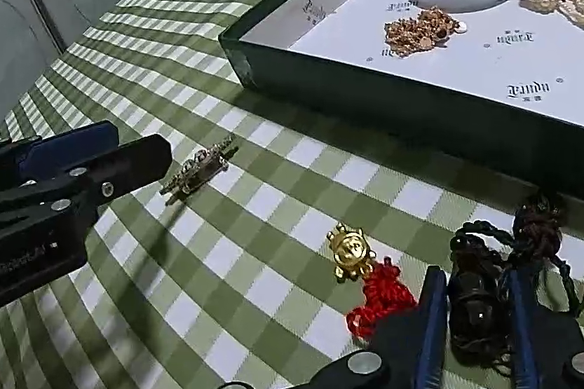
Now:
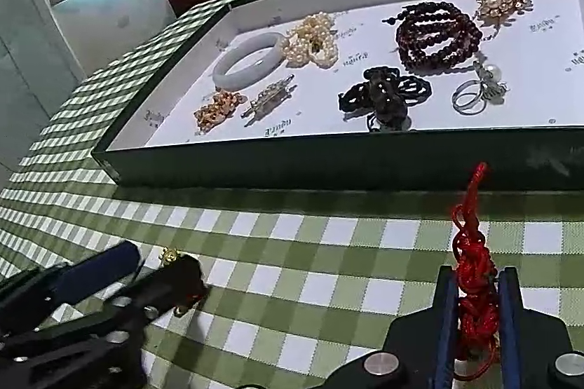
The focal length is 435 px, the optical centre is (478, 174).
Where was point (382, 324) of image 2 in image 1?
out of view
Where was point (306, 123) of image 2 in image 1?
[575, 102]
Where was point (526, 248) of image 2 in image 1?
out of view
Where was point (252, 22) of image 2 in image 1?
out of view
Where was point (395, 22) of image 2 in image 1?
out of view
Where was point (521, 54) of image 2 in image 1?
out of view
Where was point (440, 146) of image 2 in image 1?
out of view
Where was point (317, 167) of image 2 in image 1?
out of view
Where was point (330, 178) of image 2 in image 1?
out of view
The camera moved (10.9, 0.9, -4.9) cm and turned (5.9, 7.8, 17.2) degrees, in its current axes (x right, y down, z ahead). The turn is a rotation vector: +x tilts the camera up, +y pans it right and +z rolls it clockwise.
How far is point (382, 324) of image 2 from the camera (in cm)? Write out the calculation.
Match in image 1: out of view, so can't triangulate
Depth by eye: about 14.9 cm
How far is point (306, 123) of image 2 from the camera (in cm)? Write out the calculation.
Match in image 1: (575, 102)
Lens distortion: too large to triangulate
Depth by eye: about 24.0 cm
